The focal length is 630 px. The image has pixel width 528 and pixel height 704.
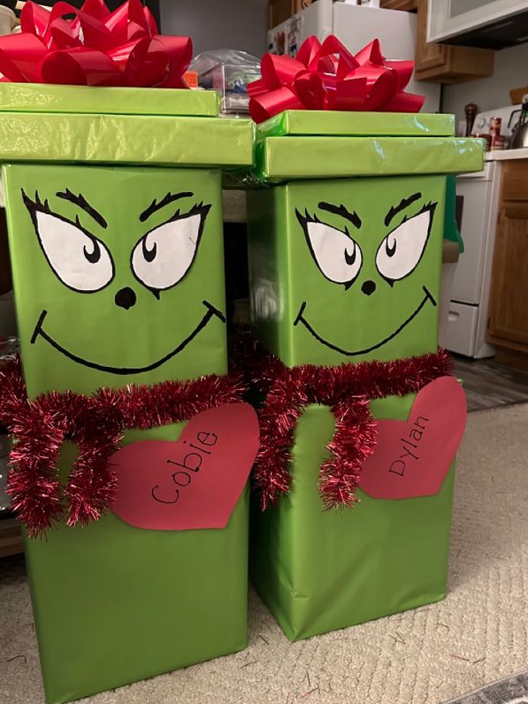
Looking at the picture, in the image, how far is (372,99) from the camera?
961mm

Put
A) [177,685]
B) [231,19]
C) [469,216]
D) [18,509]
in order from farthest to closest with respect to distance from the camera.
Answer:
[231,19] > [469,216] > [177,685] > [18,509]

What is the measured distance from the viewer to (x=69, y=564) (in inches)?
35.6

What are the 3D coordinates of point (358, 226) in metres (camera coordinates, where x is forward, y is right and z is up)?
(0.97, 0.14, 0.19)

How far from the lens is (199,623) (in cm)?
100

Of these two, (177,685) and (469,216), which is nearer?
(177,685)

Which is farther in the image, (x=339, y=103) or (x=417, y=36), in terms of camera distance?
(x=417, y=36)

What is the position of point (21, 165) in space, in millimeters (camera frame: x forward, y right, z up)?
(803, -304, 233)

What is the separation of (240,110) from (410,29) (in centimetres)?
261

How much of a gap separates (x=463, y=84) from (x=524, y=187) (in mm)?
1142

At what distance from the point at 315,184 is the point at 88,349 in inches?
15.8

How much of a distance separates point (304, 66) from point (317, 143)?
0.21 meters

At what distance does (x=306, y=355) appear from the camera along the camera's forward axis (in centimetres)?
97

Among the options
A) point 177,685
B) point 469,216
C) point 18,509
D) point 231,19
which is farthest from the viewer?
point 231,19

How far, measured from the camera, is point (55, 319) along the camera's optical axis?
0.84m

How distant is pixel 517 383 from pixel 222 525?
6.51 feet

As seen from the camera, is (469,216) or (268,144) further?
(469,216)

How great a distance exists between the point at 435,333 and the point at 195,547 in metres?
0.53

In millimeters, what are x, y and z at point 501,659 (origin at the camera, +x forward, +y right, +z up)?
(1027, 397, -514)

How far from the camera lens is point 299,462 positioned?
993mm

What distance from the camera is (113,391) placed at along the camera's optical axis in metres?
0.89

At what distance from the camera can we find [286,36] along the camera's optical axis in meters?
3.64

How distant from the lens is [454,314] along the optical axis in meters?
3.04
